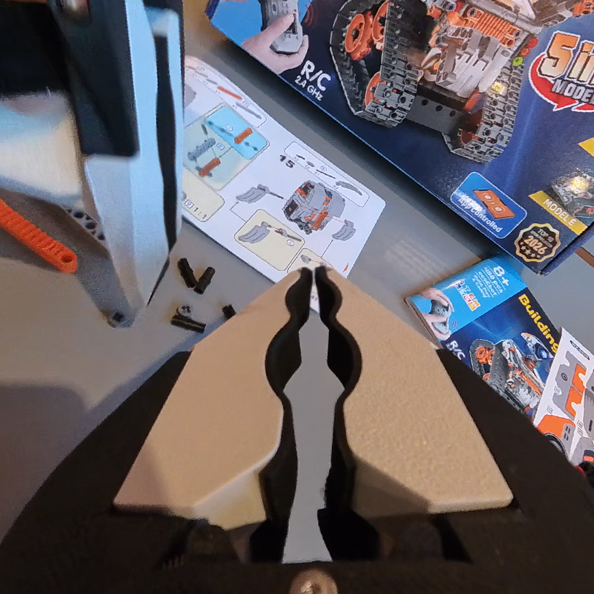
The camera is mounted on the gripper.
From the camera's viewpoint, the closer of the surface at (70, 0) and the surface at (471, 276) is the surface at (70, 0).
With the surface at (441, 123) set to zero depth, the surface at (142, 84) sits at -170 mm.
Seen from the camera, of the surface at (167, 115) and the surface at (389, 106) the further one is the surface at (389, 106).
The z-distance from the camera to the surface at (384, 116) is 299 mm.
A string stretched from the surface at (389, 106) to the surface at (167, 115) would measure 191 mm.
